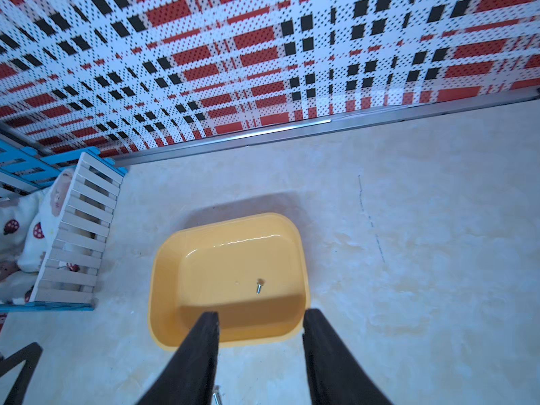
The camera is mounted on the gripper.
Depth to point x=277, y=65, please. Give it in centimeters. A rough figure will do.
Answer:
roughly 42 centimeters
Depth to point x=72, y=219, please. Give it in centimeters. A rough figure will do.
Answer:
roughly 42 centimeters
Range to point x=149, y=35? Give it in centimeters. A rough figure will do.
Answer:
roughly 36 centimeters
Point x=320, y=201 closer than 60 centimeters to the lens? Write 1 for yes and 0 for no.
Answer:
1
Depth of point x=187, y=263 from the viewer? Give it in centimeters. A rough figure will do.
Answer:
roughly 42 centimeters
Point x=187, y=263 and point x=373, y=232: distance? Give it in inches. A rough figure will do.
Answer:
roughly 13 inches
